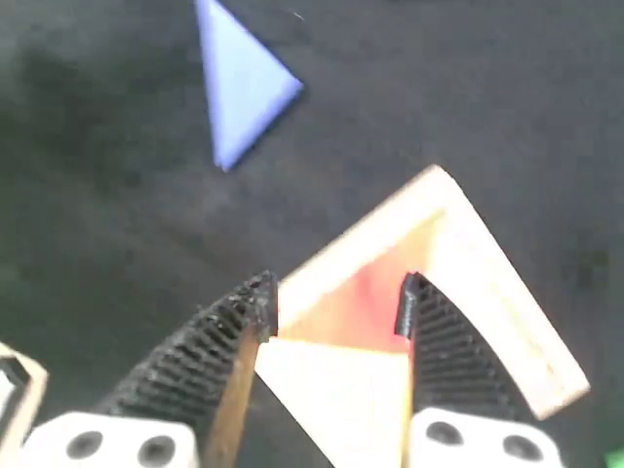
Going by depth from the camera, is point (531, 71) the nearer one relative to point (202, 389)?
Nope.

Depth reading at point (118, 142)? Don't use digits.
One hundred eighty-nine millimetres.

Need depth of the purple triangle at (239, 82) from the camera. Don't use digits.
One hundred eighty-seven millimetres.

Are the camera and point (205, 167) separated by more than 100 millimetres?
Yep.

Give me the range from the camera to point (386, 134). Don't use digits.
One hundred ninety-five millimetres.

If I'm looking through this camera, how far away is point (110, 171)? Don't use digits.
One hundred ninety-one millimetres.

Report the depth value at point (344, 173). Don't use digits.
One hundred ninety-seven millimetres.

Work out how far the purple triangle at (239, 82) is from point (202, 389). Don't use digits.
One hundred thirty-six millimetres.

